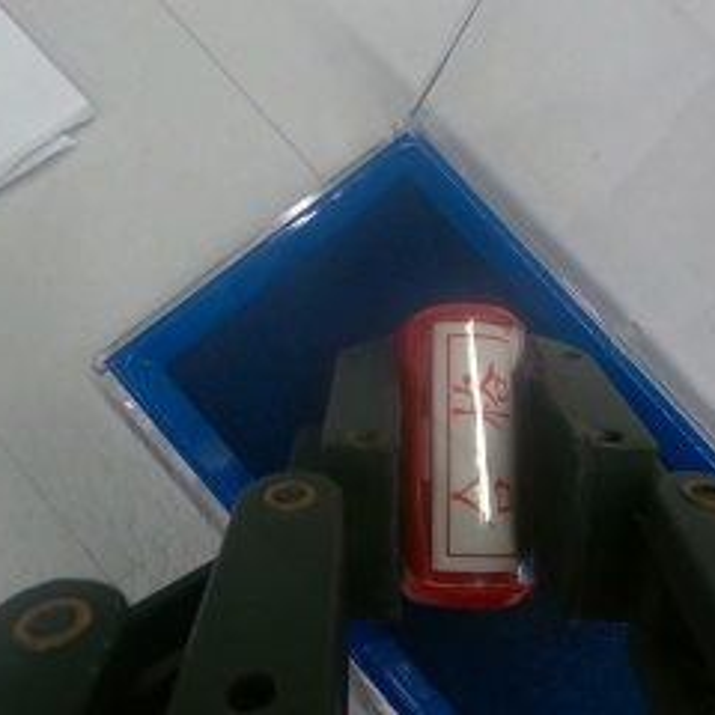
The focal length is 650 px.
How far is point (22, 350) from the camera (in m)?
0.139
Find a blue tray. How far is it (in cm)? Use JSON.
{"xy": [394, 245], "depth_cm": 13.8}
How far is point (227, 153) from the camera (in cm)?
15.4
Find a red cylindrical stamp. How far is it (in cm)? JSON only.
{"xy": [460, 341], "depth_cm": 9.8}
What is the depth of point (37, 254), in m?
0.144
